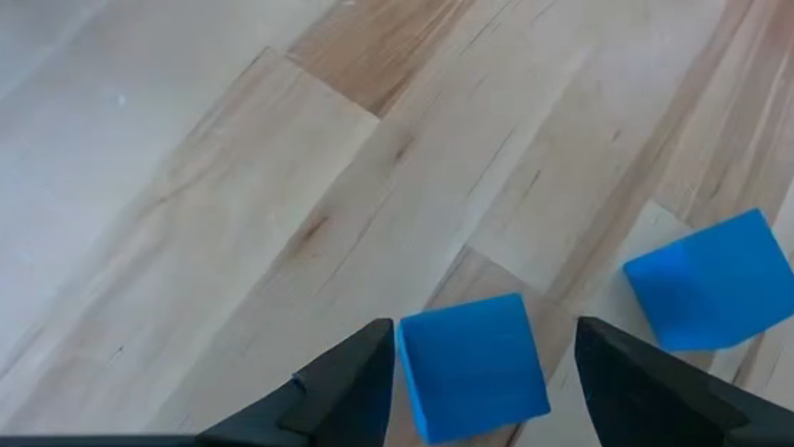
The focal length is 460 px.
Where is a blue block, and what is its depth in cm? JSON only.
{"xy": [717, 287], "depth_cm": 12.1}
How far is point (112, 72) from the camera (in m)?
0.139
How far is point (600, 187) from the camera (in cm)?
15.6
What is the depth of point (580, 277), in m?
0.148
